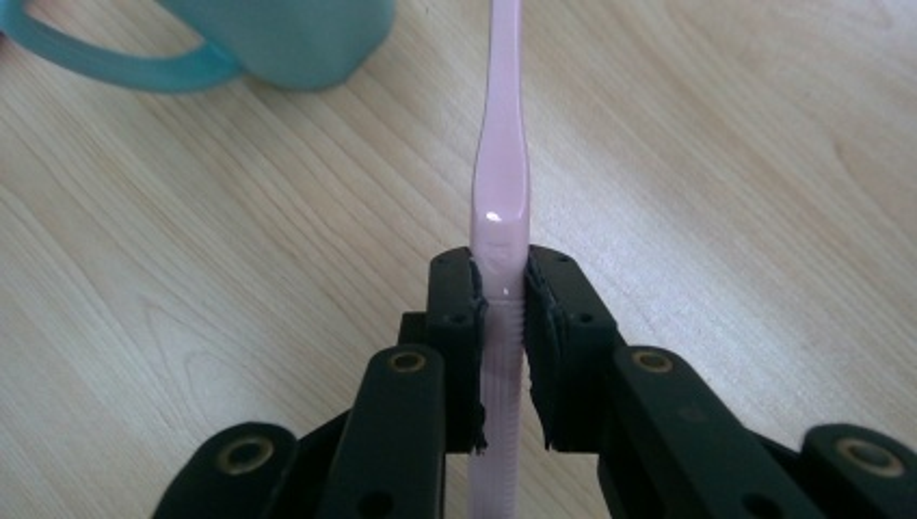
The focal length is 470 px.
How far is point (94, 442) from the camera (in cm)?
18.7
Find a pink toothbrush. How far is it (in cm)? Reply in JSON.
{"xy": [500, 167], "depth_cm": 9.7}
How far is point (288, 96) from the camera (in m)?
0.20
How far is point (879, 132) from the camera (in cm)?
17.7
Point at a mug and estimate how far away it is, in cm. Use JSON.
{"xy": [297, 42], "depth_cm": 15.6}
